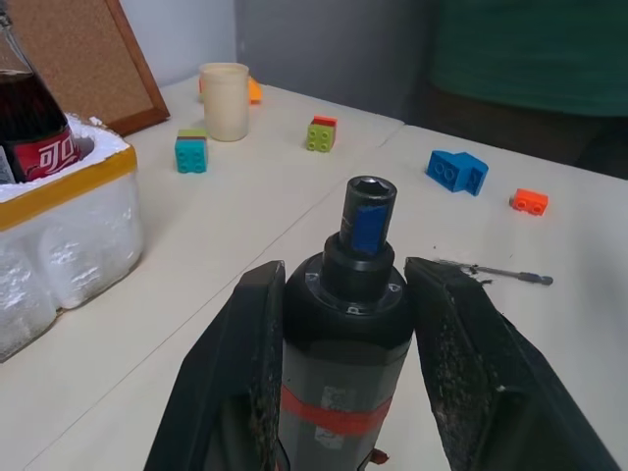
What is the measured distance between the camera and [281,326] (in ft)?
0.28

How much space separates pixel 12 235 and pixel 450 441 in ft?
0.79

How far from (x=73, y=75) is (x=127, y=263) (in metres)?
0.30

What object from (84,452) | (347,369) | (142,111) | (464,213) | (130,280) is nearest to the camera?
(347,369)

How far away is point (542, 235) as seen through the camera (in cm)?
38.6

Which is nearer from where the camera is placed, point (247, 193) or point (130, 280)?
point (130, 280)

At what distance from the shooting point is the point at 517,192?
42.5 centimetres

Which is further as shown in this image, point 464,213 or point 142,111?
point 142,111

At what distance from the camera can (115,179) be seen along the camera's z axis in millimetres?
252

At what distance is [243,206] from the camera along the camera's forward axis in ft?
1.29

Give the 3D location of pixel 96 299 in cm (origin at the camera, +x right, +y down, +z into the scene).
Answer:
(-16.1, 4.6, 28.4)

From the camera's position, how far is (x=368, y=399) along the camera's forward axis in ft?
0.30

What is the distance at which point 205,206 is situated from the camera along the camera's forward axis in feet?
1.27

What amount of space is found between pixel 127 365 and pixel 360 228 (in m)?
0.22

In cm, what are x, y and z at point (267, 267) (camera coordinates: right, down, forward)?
(-1.1, 0.7, 9.2)

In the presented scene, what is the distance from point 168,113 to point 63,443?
452 mm

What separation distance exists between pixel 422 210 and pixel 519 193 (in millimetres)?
114

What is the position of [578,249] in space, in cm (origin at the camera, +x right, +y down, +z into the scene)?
(25.5, 1.2, 37.0)

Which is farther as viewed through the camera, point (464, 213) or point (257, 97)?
point (257, 97)

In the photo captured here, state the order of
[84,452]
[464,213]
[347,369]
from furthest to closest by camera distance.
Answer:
[464,213] > [84,452] > [347,369]

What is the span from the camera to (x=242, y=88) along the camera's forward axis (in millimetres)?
487

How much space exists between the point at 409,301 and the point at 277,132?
0.49m

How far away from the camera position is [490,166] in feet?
1.66
